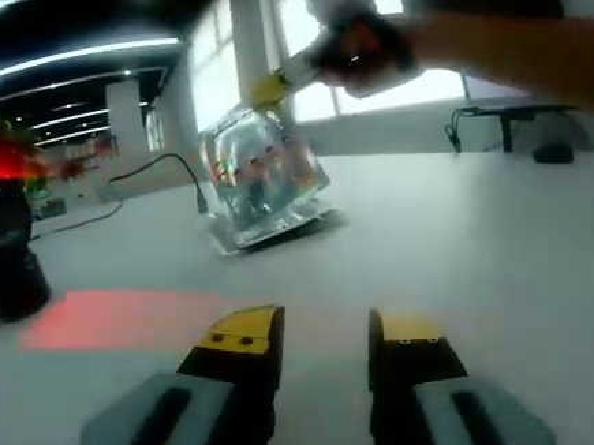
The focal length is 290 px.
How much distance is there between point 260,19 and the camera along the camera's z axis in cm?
203.5

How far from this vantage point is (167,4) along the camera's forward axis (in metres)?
2.414

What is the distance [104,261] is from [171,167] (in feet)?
2.627

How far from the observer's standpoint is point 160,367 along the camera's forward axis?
5.81 inches

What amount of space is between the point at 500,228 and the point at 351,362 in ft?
0.667

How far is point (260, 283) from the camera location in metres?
0.246

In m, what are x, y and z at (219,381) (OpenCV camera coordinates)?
(-0.023, 0.046, 0.072)

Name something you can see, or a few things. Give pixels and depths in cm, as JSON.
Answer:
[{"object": "packet", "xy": [260, 175], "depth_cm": 34.0}, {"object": "desk", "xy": [485, 239], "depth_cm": 22.1}, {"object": "red glow", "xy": [108, 320], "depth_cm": 20.5}]

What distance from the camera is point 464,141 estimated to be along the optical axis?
1105 mm

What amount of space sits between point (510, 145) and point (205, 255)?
3.332 feet

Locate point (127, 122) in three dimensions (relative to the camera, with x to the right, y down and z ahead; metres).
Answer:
(-3.128, -1.712, 4.377)

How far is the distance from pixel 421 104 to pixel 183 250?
4.674ft

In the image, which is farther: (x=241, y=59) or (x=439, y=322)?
(x=241, y=59)

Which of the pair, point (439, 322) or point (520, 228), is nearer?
point (439, 322)

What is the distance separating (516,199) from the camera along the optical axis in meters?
0.285

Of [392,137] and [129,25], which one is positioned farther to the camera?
[129,25]

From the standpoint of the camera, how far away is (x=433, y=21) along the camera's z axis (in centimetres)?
21.0

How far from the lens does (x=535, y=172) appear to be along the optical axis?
1.219ft
